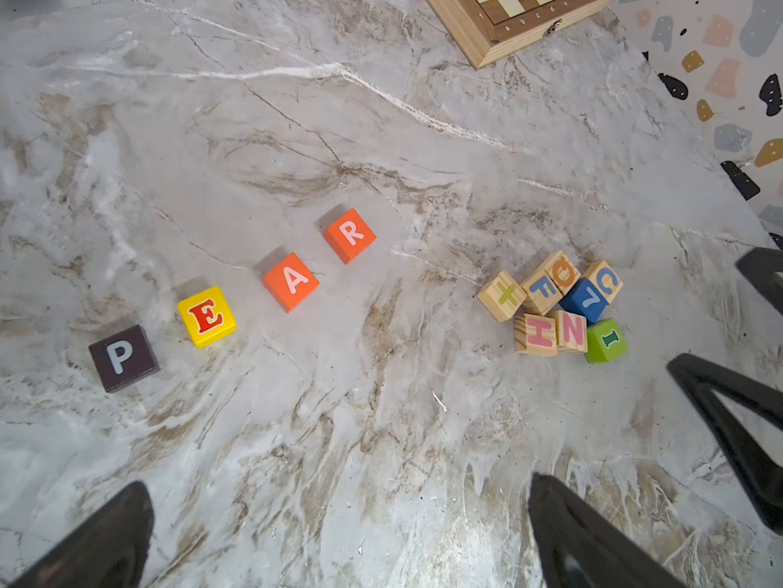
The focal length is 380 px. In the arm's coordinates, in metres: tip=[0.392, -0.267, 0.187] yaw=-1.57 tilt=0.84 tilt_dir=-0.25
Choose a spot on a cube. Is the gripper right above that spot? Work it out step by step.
Cube: at (502, 296)
Going straight down, the gripper lands at: (274, 454)
Error right in the picture ≈ 0.180 m
Error up in the picture ≈ 0.111 m
Picture right, in the arm's axes = (cos(yaw), sin(yaw)) = (cos(-1.57), sin(-1.57)) = (0.001, -1.000)
Picture up, in the arm's axes = (-sin(yaw), cos(yaw)) = (1.000, 0.001)
Move = error right · picture right + error up · picture up = 0.180 · (0.001, -1.000) + 0.111 · (1.000, 0.001) = (0.111, -0.180) m
Goal = tip + move = (0.392, -0.267) + (0.111, -0.180) = (0.503, -0.447) m
Length of the move = √(0.111² + (-0.180)²) = 0.211 m
Lined up (within 0.02 m)? 0.211 ≥ 0.02, so no
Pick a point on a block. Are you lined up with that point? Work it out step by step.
Block: at (209, 320)
Going straight down, the gripper lands at: (274, 454)
Error right in the picture ≈ -0.048 m
Error up in the picture ≈ 0.077 m
Picture right, in the arm's axes = (cos(yaw), sin(yaw)) = (cos(-1.57), sin(-1.57)) = (0.001, -1.000)
Picture up, in the arm's axes = (-sin(yaw), cos(yaw)) = (1.000, 0.001)
Move = error right · picture right + error up · picture up = -0.048 · (0.001, -1.000) + 0.077 · (1.000, 0.001) = (0.077, 0.048) m
Goal = tip + move = (0.392, -0.267) + (0.077, 0.048) = (0.469, -0.219) m
Length of the move = √(0.077² + 0.048²) = 0.091 m
Lined up (within 0.02 m)? 0.091 ≥ 0.02, so no
